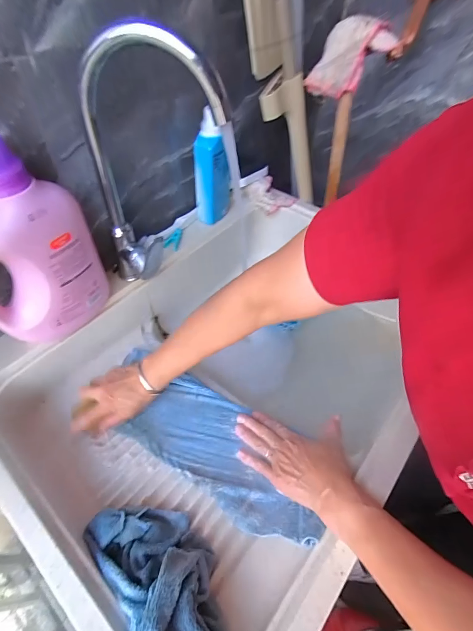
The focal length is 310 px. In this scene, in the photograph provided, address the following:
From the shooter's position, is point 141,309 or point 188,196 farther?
point 188,196

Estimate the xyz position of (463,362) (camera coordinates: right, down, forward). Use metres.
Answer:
(0.162, 0.035, 0.236)

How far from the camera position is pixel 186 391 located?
1.669 feet

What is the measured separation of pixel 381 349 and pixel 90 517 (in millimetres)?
542

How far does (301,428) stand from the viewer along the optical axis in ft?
1.941

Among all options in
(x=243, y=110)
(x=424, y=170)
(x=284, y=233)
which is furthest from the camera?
(x=284, y=233)

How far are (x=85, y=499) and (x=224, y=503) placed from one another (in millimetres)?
196

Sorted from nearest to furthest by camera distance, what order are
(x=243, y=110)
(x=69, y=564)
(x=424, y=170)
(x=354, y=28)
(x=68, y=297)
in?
1. (x=424, y=170)
2. (x=69, y=564)
3. (x=68, y=297)
4. (x=354, y=28)
5. (x=243, y=110)

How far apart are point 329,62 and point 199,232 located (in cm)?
36.9

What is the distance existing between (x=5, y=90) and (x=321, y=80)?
504mm

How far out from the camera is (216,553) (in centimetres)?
35.2

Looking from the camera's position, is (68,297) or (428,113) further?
(428,113)

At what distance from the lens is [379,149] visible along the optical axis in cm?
91.7

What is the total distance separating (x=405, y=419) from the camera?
0.432m

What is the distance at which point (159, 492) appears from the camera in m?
0.403

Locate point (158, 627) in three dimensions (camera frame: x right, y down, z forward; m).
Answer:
(-0.072, 0.283, 0.257)

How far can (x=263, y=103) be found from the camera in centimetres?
59.4

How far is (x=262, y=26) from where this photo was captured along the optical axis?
30.24 inches

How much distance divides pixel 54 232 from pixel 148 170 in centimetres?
24.9

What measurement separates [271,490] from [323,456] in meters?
0.082

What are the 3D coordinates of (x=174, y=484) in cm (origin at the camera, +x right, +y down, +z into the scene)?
(-9.0, 23.8, 41.1)

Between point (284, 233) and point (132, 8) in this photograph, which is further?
point (284, 233)

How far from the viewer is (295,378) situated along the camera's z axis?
0.620m
